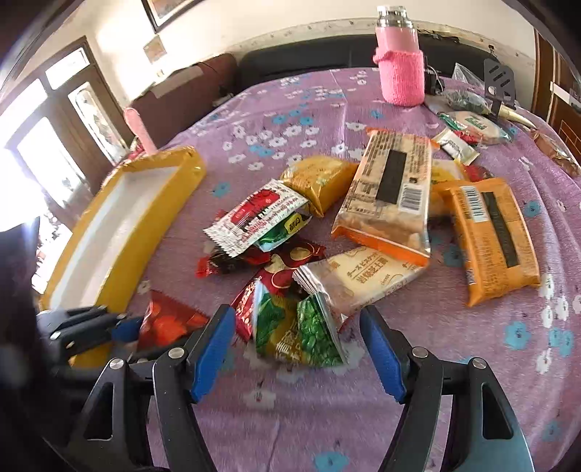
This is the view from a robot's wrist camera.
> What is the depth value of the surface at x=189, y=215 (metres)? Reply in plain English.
The z-distance from the camera to the surface at x=189, y=215 is 0.238 m.
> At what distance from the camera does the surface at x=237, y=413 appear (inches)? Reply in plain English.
The camera sees the surface at x=237, y=413 at a depth of 4.4 in.
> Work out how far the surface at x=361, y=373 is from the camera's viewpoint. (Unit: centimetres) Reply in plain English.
Relative to the camera, the surface at x=361, y=373 sits at a depth of 11.4 cm.
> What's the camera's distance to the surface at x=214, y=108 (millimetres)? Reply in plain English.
The distance from the camera to the surface at x=214, y=108 is 1289 mm.
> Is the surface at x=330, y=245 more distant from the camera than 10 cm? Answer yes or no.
yes
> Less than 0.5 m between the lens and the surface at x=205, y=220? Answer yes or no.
yes
